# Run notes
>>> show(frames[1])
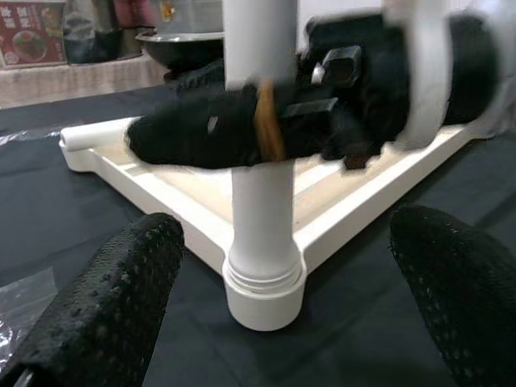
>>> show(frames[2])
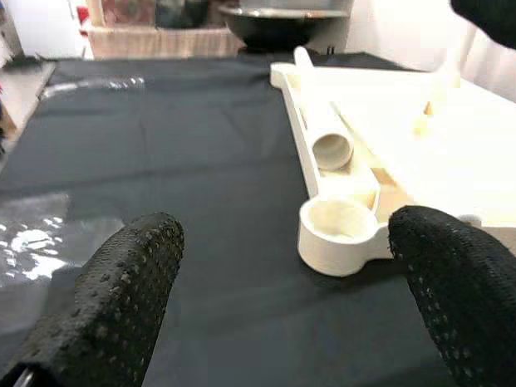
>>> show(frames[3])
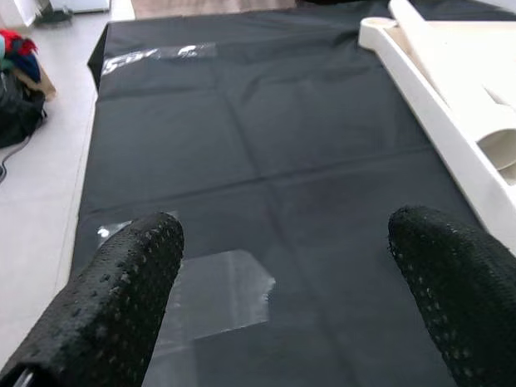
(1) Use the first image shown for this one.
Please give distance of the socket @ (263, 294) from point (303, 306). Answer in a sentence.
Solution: It's about 46 mm.
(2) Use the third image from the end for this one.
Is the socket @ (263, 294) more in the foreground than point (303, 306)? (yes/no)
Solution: yes
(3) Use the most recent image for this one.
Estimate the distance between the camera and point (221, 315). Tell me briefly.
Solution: Around 188 mm.
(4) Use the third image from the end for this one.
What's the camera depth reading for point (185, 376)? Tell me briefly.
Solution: 187 mm from the camera.
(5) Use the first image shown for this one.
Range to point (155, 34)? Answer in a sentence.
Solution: It's 985 mm away.
